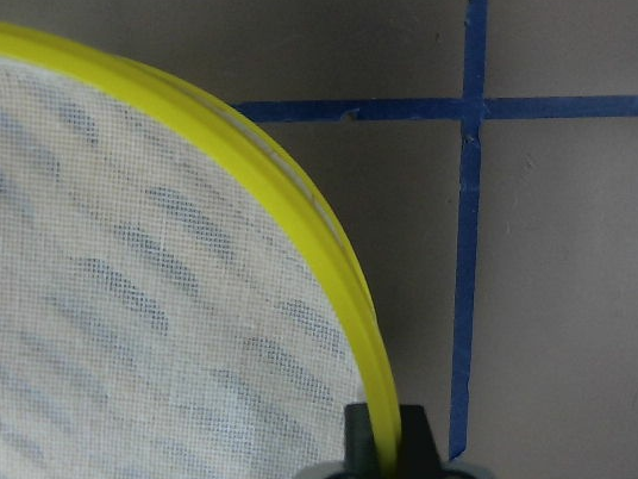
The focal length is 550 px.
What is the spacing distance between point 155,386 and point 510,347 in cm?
19.7

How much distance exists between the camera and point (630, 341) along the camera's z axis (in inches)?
11.33

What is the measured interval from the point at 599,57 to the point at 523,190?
0.230ft

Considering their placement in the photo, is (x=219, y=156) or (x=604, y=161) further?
(x=604, y=161)

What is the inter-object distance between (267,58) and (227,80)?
0.070 ft

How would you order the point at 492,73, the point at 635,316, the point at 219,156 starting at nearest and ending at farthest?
the point at 219,156 < the point at 492,73 < the point at 635,316

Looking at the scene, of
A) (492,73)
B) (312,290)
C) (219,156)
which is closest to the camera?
(219,156)

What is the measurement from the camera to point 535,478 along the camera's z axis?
31.1 cm

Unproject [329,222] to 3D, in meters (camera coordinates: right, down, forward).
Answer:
(0.003, -0.004, 0.139)

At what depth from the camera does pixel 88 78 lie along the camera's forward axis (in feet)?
0.407

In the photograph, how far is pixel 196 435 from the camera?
166mm

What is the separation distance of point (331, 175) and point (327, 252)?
148 mm

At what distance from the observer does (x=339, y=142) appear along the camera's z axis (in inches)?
10.62

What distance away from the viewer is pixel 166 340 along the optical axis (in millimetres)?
163

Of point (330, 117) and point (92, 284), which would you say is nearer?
point (92, 284)

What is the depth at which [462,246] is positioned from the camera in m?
0.280

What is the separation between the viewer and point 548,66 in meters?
0.257

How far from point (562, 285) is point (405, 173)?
0.101m

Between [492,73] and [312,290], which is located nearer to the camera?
[312,290]

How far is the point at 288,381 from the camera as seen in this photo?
0.161 m

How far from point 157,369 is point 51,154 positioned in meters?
0.067

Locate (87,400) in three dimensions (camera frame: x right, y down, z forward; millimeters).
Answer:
(-69, 48, 168)

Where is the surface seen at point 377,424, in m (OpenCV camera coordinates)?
(0.014, 0.045, 0.135)
